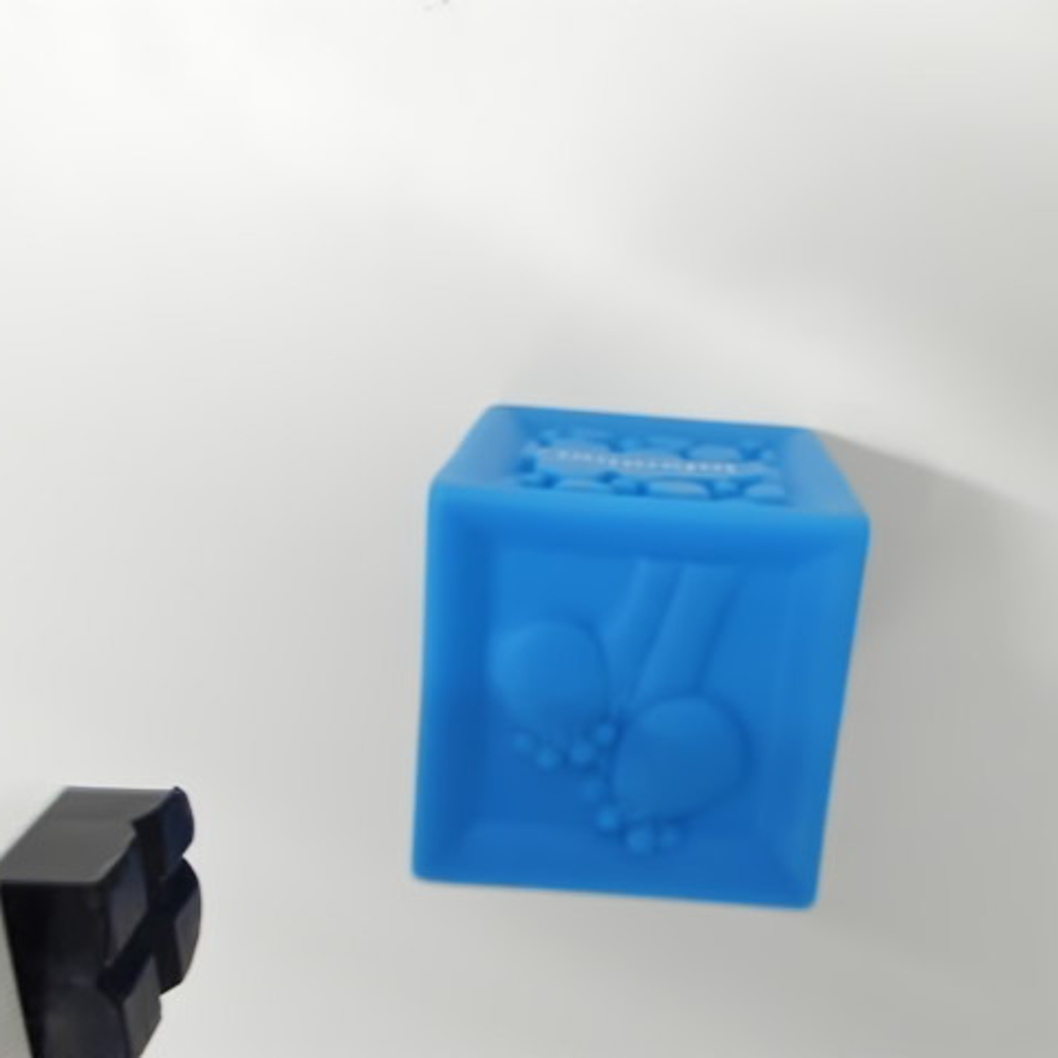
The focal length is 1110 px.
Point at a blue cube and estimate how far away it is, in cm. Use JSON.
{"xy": [646, 578], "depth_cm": 14.3}
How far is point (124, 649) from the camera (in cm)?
19.6
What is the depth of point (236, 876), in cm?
20.9
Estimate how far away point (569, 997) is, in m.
0.217
